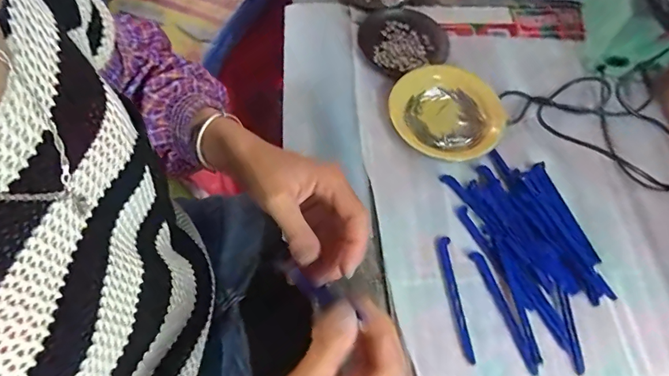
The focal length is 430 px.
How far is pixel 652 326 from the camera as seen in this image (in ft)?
1.356

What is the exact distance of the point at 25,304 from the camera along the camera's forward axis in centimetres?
20.7

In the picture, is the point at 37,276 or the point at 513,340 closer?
the point at 37,276

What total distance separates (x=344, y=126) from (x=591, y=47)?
35.5 cm

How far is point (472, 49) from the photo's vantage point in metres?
0.583

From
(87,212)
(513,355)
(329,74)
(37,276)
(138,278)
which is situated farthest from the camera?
(329,74)

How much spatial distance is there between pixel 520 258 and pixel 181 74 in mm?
372

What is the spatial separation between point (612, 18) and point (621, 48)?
0.050 meters

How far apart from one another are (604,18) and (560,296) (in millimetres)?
372

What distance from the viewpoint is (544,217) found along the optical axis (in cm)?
45.4

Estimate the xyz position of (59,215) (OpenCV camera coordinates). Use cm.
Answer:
(-14.7, 1.5, 23.5)

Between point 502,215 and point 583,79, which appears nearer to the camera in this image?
point 502,215

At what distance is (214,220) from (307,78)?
20.7 cm

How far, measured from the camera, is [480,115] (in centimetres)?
51.4

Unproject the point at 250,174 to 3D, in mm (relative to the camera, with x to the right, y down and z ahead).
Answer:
(-63, -10, 328)

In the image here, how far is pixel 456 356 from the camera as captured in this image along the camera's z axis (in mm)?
396

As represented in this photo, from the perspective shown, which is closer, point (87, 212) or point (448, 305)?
point (87, 212)

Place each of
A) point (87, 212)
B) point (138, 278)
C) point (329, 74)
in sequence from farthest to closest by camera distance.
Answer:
point (329, 74) > point (138, 278) > point (87, 212)

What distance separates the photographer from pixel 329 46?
0.559 meters

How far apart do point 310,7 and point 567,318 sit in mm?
484

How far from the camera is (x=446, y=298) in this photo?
1.374 feet

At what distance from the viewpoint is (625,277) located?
434 mm

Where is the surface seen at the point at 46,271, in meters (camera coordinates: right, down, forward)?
(-0.147, 0.043, 0.224)
